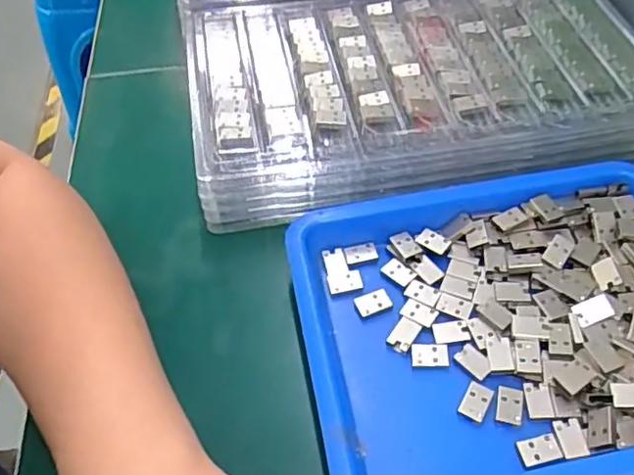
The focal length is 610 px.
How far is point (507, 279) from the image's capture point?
0.319 metres

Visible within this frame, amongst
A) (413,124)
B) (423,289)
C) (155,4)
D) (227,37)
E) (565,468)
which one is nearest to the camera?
(565,468)

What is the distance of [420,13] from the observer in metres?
0.434

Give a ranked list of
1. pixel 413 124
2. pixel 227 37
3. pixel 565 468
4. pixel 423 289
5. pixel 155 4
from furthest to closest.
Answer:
pixel 155 4 → pixel 227 37 → pixel 413 124 → pixel 423 289 → pixel 565 468

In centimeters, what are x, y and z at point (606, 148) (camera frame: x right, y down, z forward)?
(17.3, -5.3, 35.6)

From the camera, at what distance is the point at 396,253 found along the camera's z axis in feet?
1.109

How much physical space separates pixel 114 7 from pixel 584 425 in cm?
52.0

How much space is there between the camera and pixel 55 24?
1.286 m

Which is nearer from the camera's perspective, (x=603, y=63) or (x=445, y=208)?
(x=445, y=208)

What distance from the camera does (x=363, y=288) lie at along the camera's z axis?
1.069 feet

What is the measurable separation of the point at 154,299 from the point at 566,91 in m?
0.276

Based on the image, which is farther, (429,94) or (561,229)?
(429,94)

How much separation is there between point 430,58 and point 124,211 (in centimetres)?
22.2

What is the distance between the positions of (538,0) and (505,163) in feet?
0.532

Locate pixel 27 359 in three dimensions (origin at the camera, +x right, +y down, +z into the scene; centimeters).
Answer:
(-12.2, 5.2, 26.1)

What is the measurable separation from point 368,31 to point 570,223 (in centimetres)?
19.2

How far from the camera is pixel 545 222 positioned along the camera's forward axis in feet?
1.104

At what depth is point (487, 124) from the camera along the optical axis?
352 millimetres

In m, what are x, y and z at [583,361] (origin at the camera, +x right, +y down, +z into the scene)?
(0.127, 0.059, 0.280)

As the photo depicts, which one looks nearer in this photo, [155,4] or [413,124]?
[413,124]

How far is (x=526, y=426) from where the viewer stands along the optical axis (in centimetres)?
27.1

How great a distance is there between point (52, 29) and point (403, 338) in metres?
1.253

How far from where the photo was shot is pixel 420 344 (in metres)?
0.302
